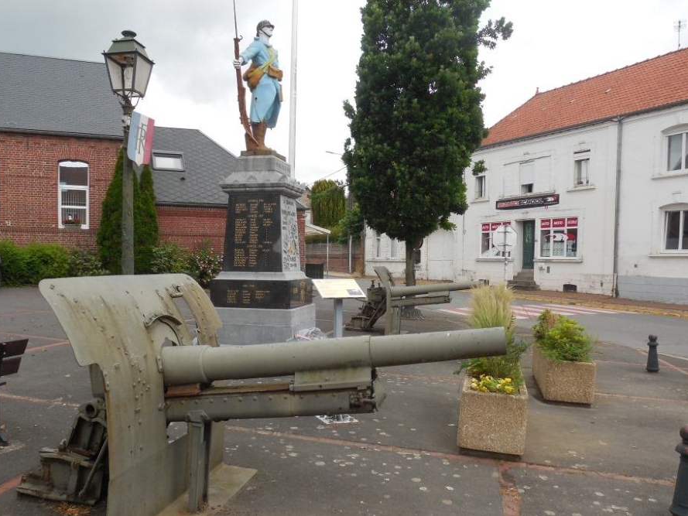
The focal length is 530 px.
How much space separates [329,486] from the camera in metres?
3.77

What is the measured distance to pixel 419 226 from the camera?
521 inches

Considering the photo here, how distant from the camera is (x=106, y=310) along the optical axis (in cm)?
290

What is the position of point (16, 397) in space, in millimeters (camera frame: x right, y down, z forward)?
(-3485, 1483, 5594)

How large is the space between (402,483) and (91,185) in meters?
18.0

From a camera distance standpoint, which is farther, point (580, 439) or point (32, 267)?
point (32, 267)

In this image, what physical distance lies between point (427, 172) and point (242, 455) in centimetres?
970

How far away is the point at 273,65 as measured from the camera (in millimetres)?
8775

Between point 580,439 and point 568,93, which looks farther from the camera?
point 568,93

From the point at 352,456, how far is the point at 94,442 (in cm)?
197

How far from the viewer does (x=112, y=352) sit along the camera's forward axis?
2783 millimetres

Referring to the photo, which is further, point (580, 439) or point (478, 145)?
point (478, 145)

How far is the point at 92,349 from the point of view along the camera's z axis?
2666 mm

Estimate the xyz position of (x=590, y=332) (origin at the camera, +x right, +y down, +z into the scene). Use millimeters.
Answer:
(5671, 1708, 12464)

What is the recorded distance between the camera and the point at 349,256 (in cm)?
3840

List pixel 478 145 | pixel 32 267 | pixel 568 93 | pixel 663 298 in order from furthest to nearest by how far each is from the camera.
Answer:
pixel 568 93 > pixel 663 298 > pixel 32 267 > pixel 478 145

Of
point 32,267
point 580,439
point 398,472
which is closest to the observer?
point 398,472

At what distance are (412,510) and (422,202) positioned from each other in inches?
388

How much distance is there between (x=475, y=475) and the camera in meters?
4.07

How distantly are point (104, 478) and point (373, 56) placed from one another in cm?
1139

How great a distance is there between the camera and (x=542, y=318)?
6990mm

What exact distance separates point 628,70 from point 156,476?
26646 millimetres

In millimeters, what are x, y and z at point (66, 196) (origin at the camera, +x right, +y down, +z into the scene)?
(-9825, -2162, 18634)
